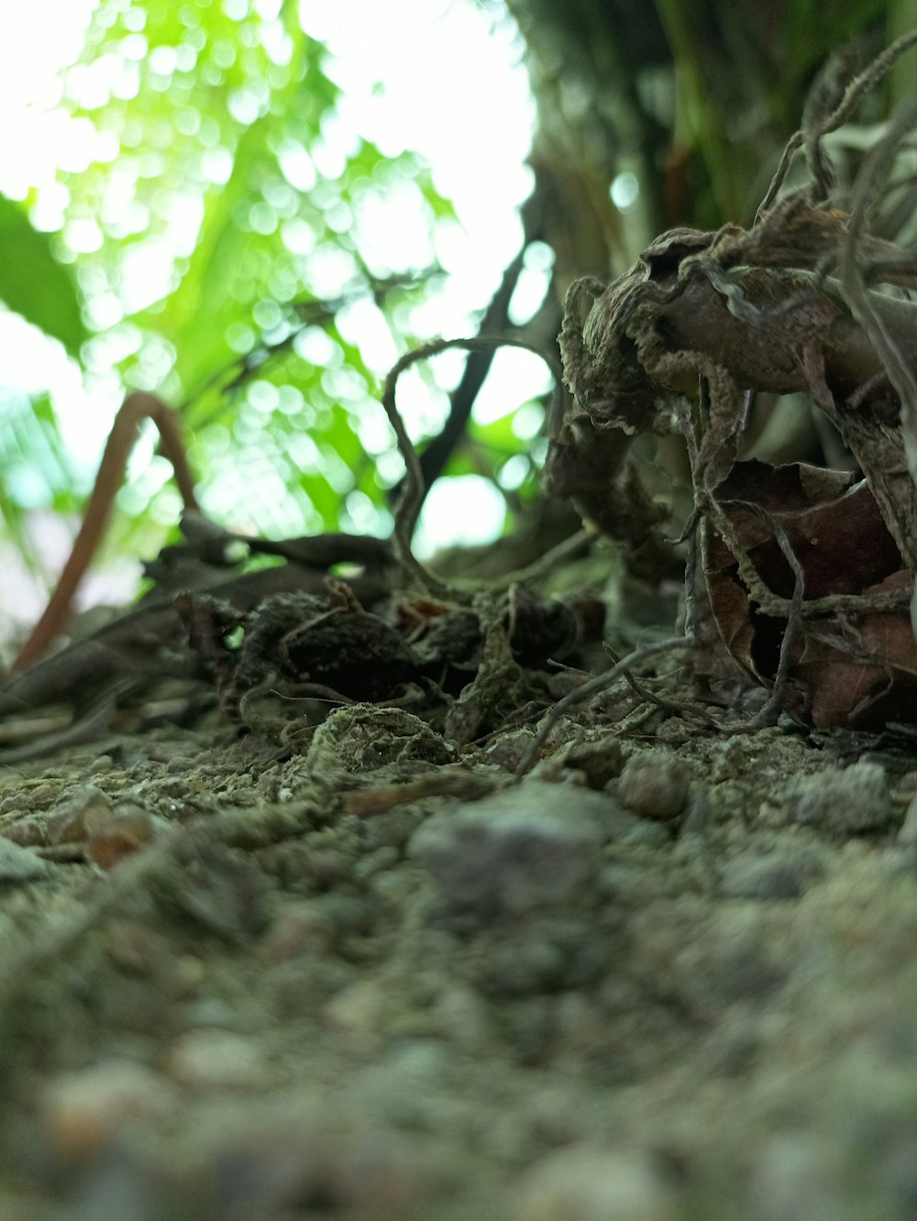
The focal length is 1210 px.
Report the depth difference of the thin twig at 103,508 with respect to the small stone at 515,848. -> Approx. 158 mm
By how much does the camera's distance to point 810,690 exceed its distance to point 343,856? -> Approx. 27 mm
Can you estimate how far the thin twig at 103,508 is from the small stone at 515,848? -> Approx. 185 mm
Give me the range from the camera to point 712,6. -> Approx. 272 mm
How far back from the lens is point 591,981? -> Approx. 111 mm
